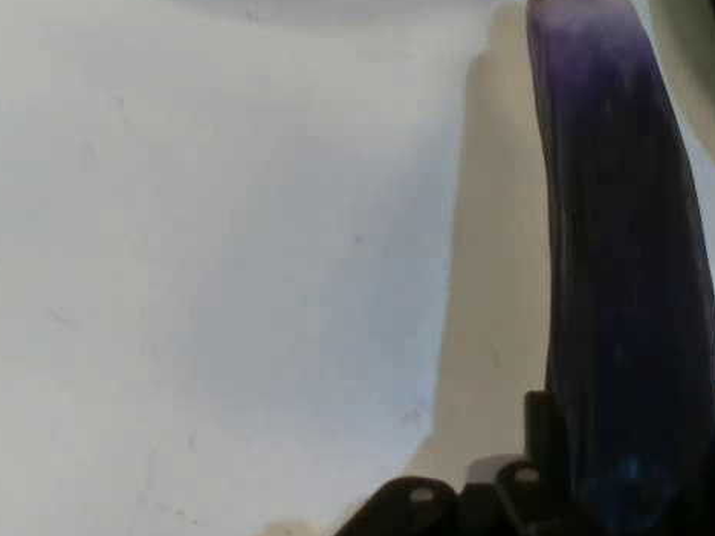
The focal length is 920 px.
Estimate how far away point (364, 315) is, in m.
0.271
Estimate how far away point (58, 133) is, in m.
0.274
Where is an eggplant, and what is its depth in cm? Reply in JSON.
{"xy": [634, 358], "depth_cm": 16.2}
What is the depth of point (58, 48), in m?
0.280
